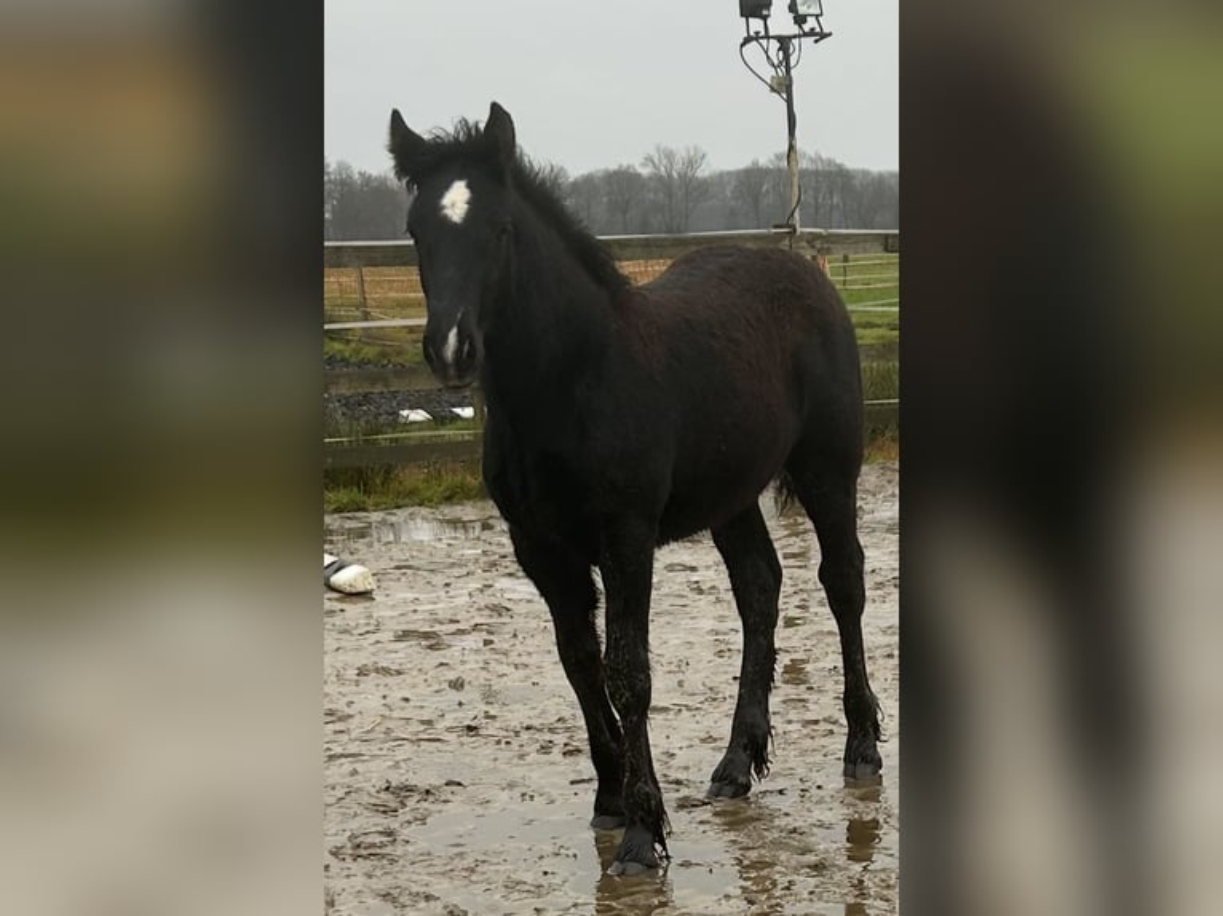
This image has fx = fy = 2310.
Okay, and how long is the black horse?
5.0 ft
